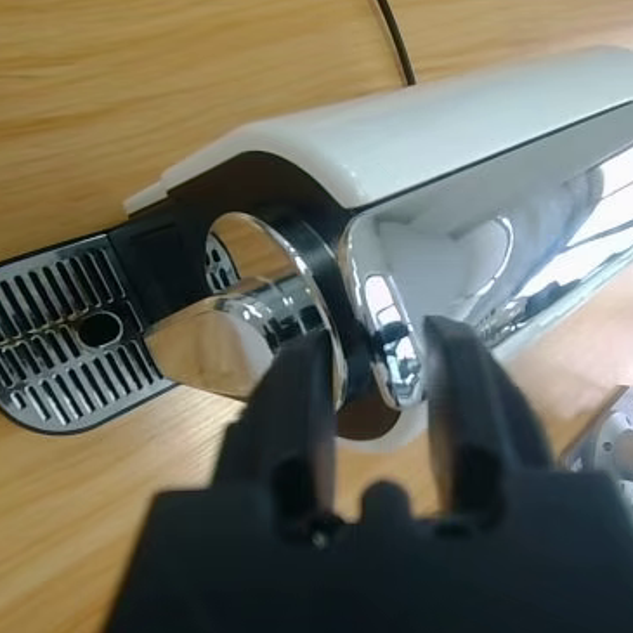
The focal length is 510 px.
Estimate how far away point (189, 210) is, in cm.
16.8
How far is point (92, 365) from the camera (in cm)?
25.0
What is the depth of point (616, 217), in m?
0.18
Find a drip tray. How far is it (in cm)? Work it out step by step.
Position in the image: (49, 330)
Edges: (18, 257), (95, 426)
Size in pixels = √((95 − 18)² + (426 − 257)²) = 186 px
Real size ≈ 8.5 cm
Depth = focal length × real size / size in pixels = 510 × 8.5 / 186 = 23.3 cm
